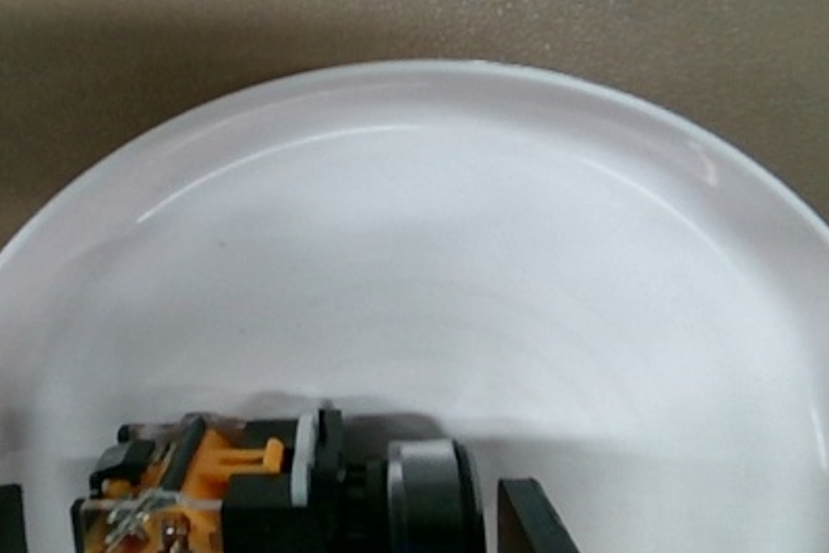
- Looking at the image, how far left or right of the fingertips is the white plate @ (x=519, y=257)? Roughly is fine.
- 0.05 m to the right
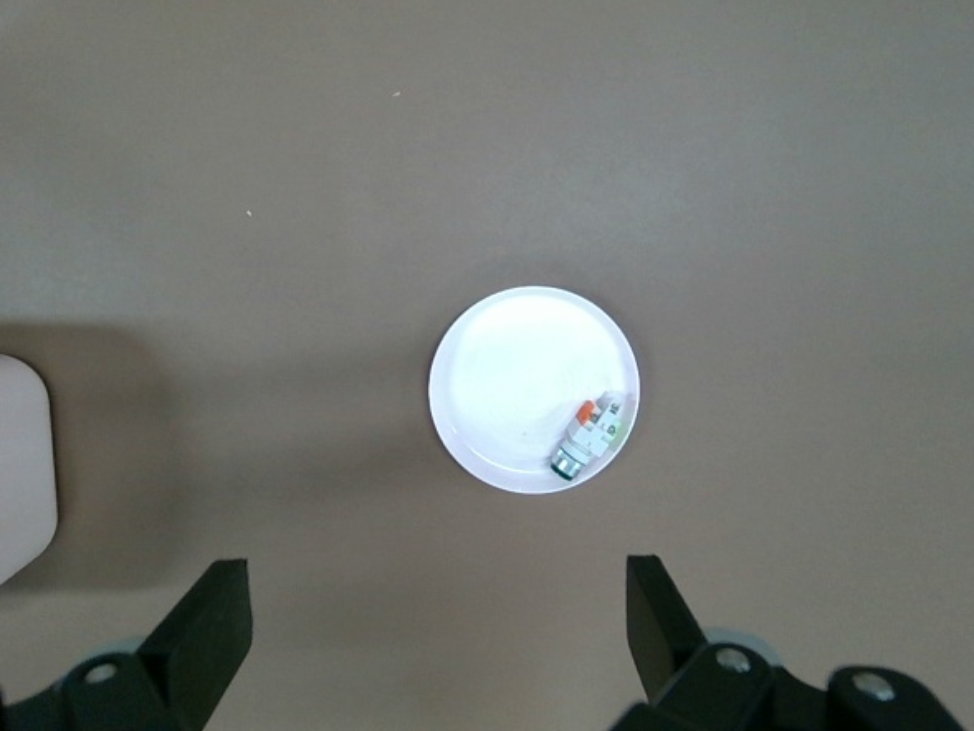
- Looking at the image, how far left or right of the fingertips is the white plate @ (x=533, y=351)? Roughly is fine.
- 0.06 m to the right
